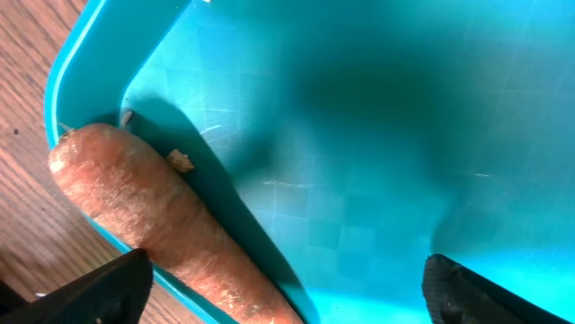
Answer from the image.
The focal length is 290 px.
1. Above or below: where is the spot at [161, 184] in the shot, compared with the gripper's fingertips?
above
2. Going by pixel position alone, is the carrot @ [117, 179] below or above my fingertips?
above
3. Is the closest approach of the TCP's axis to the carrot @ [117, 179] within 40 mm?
no
